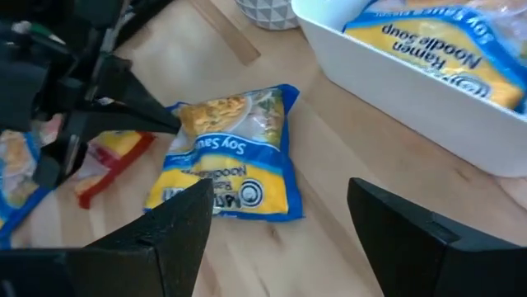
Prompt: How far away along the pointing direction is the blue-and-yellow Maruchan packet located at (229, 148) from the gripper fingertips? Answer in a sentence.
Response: Measured along the approach axis, the fingertips are short of the blue-and-yellow Maruchan packet located at (229, 148) by 0.108 meters.

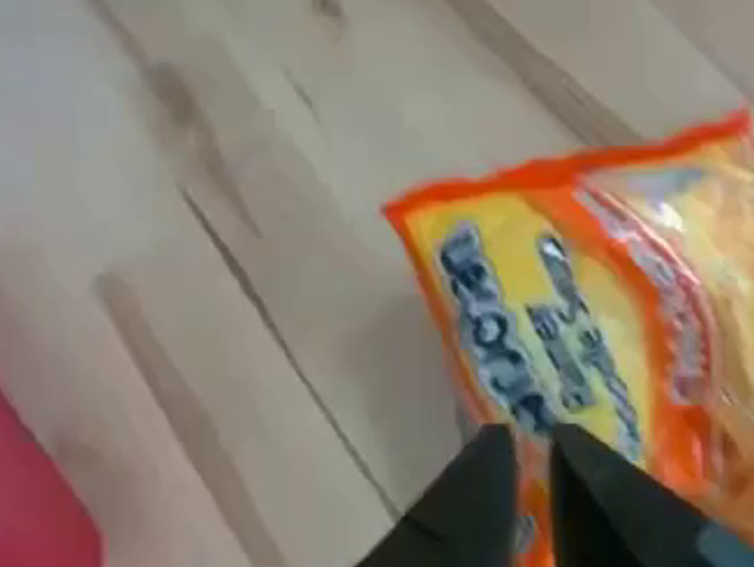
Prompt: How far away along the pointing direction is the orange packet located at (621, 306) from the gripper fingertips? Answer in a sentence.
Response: Measured along the approach axis, the fingertips are short of the orange packet located at (621, 306) by 0.091 meters.

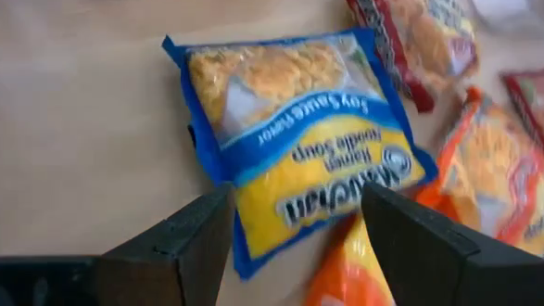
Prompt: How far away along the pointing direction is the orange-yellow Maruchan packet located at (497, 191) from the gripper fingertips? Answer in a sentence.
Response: Measured along the approach axis, the fingertips are short of the orange-yellow Maruchan packet located at (497, 191) by 0.080 meters.

